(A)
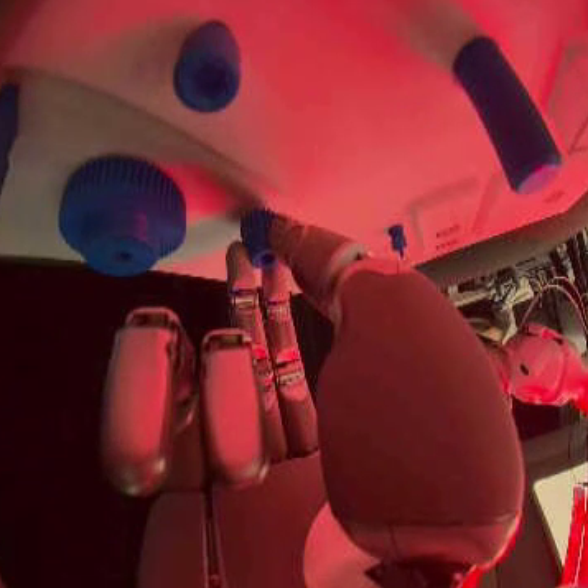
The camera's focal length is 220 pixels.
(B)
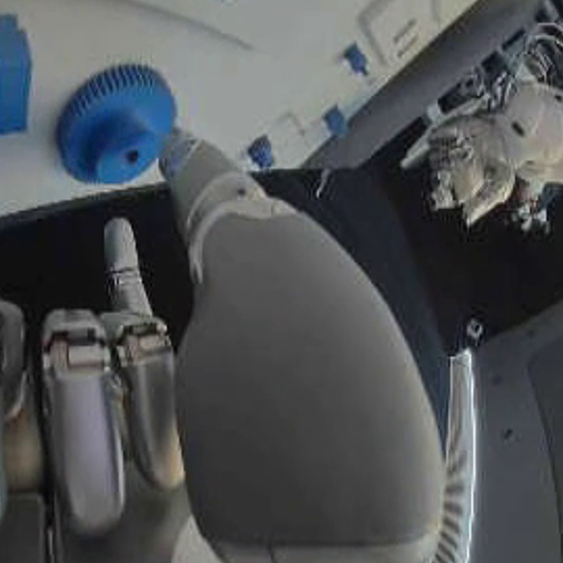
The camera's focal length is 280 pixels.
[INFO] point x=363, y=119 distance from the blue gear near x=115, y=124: 14.9 inches
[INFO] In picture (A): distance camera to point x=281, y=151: 3.1 inches
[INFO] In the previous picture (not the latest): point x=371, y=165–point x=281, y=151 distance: 1.7 inches
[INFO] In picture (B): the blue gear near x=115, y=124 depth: 4.0 inches
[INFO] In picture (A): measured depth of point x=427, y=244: 7.6 inches
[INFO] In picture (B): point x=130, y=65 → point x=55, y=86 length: 1.3 inches
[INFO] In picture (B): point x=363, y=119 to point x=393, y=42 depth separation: 7.3 inches
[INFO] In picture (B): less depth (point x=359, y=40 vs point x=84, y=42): point x=84, y=42
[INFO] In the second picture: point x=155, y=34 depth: 3.6 inches
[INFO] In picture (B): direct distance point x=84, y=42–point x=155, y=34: 1.2 inches
